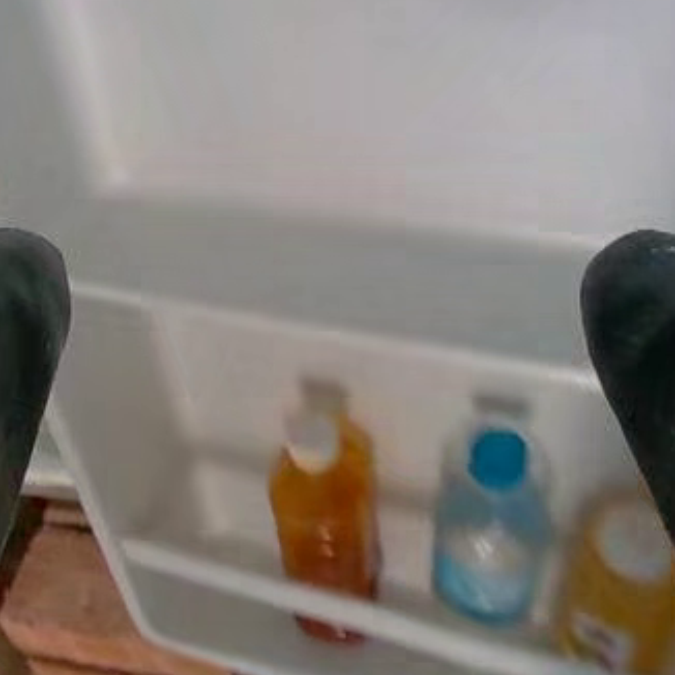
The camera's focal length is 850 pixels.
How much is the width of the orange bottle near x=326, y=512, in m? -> 0.060 m
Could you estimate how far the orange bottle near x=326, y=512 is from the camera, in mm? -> 485 mm
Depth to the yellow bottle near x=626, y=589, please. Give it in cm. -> 42.5 cm
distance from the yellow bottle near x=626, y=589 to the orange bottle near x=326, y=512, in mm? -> 161 mm
